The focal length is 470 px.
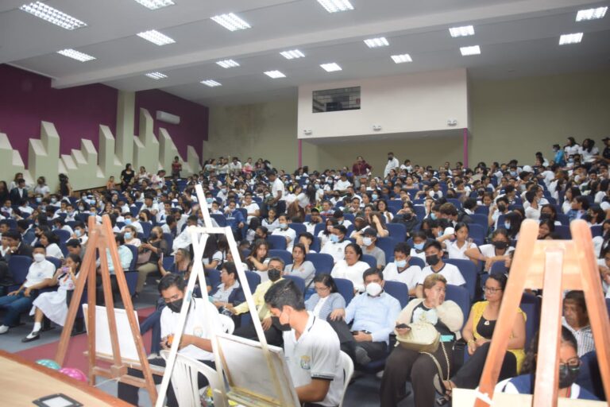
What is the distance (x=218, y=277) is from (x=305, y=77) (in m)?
11.8

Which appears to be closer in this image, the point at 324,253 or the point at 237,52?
the point at 324,253

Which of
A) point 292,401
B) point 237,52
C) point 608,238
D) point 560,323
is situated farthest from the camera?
point 237,52

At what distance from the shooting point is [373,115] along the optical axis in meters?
16.0

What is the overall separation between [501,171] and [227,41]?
7790mm

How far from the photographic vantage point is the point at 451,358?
3242 millimetres

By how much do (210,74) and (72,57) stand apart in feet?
12.9

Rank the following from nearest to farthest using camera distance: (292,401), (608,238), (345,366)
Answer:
(292,401), (345,366), (608,238)

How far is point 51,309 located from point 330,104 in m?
12.8

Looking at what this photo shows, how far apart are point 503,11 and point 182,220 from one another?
7.60m

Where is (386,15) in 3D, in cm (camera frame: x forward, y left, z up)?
(1007, -175, 404)

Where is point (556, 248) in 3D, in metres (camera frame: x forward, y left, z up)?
(1.38, -0.74, -0.13)

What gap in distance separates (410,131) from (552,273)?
1468 centimetres

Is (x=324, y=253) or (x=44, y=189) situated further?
(x=44, y=189)

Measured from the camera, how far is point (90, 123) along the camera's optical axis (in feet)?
51.5

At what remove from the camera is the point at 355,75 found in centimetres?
1580

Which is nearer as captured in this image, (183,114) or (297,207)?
(297,207)

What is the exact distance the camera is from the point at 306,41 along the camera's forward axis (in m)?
11.0

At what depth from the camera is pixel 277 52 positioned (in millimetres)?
11648

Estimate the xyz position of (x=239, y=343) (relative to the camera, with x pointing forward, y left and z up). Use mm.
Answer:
(2182, 305, -653)

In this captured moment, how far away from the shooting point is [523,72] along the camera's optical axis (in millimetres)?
15469

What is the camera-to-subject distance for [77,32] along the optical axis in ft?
32.8

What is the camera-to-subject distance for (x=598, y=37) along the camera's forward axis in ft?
40.8
